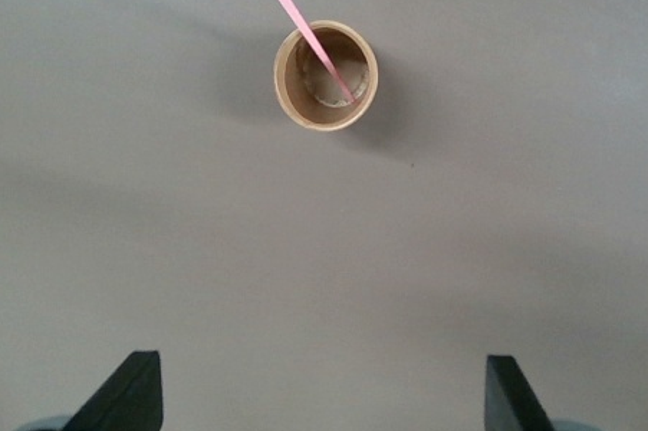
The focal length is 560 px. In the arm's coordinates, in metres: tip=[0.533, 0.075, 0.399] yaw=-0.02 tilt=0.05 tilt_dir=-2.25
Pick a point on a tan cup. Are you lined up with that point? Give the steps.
Tan cup: at (322, 98)
Going straight down, the gripper lands at: (363, 162)
Offset right in the picture ≈ -0.039 m
Offset up in the picture ≈ 0.066 m
Picture right, in the arm's axes = (cos(yaw), sin(yaw)) = (cos(-0.02), sin(-0.02)) = (1.000, -0.020)
Picture up, in the arm's axes = (-sin(yaw), cos(yaw)) = (0.020, 1.000)
Move = offset right · picture right + offset up · picture up = -0.039 · (1.000, -0.020) + 0.066 · (0.020, 1.000) = (-0.038, 0.067) m
New position = tip + move = (0.533, 0.075) + (-0.038, 0.067) = (0.495, 0.142) m
Length of the move = √((-0.038)² + 0.067²) = 0.077 m
Lined up (within 0.02 m)? 0.077 ≥ 0.02, so no
